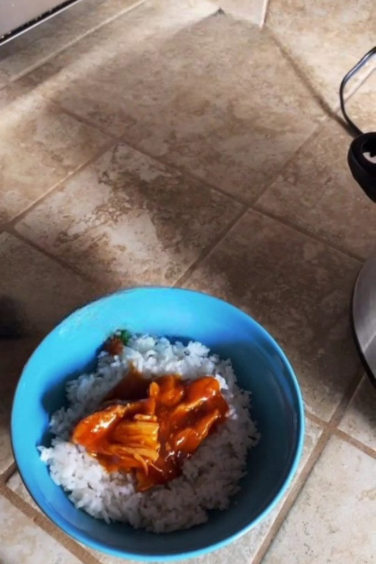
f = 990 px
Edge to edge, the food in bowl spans 11.8 cm.
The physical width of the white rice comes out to 11.5 cm.
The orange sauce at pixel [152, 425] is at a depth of 53.5 cm.
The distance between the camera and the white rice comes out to 55.0 cm.
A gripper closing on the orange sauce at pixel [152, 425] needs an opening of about 8.0 cm.
